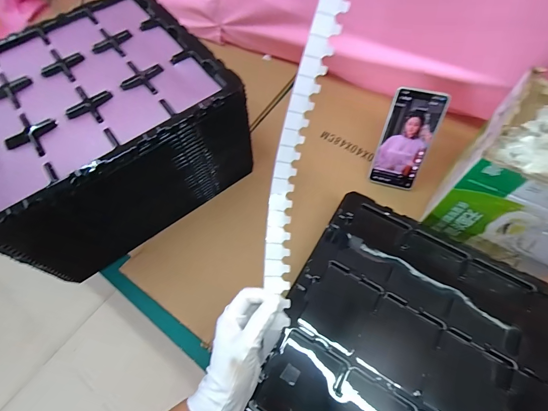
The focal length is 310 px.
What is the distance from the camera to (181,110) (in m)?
0.414

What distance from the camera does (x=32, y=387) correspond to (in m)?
1.053

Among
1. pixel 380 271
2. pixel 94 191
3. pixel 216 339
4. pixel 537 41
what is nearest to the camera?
pixel 216 339

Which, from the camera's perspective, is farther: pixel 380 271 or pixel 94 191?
pixel 380 271

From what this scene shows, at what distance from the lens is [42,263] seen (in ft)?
1.358

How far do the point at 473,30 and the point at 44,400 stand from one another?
1.598 metres

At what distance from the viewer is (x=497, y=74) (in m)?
0.530

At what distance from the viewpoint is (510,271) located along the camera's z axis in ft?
1.450

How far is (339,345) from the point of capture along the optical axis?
0.403 m

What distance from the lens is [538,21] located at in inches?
18.89

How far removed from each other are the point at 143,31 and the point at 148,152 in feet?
0.758

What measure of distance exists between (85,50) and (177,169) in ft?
0.767

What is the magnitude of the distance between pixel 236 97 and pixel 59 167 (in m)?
0.240

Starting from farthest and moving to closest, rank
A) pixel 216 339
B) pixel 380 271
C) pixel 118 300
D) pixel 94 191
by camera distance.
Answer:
pixel 118 300 → pixel 380 271 → pixel 94 191 → pixel 216 339

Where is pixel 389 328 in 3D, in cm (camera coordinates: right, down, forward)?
(14.8, 16.0, 41.7)

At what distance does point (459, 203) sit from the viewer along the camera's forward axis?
0.436 m

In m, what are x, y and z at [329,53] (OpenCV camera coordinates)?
(0.057, -0.160, 0.332)

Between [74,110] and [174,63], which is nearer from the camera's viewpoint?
[74,110]

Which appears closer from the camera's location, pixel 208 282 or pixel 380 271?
pixel 380 271

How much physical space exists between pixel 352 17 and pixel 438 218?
13.88 inches

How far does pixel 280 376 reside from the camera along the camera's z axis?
0.385 metres

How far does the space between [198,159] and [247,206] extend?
16.0 cm

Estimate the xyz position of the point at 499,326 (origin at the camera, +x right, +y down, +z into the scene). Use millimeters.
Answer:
(279, 151, 406)
